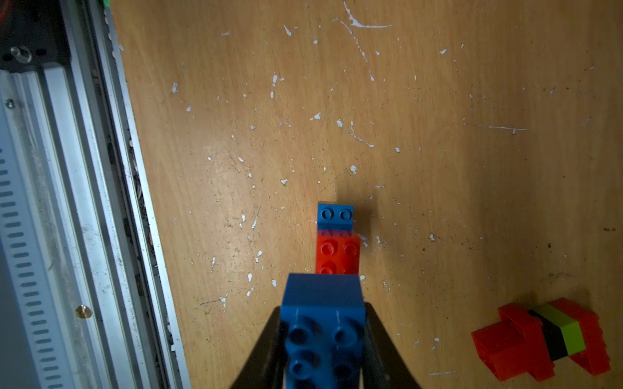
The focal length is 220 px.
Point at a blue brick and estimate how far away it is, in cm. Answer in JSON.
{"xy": [323, 308], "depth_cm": 7.7}
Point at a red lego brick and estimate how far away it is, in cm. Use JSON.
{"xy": [511, 347], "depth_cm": 22.8}
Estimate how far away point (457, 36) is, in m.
0.229
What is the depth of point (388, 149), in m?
0.241
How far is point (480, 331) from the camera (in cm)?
25.8
